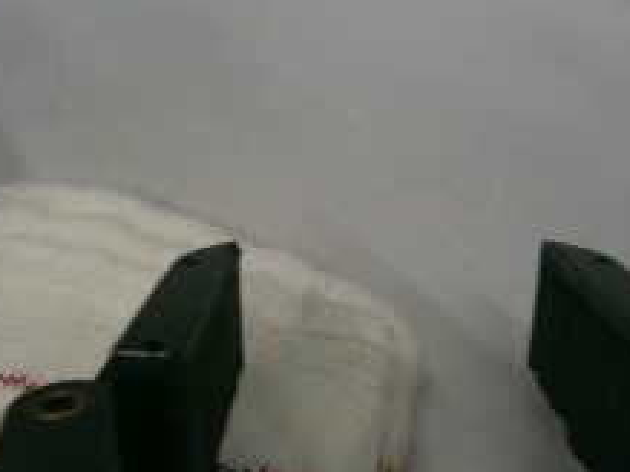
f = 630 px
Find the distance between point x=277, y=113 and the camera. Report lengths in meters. Around 0.161 m
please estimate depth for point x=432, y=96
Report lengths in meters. Around 0.154 m
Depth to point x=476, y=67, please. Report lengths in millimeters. Around 156 mm
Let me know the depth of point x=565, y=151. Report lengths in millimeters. Around 138 mm
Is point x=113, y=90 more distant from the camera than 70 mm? Yes
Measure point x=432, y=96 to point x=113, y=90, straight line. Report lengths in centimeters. Around 8.9 cm
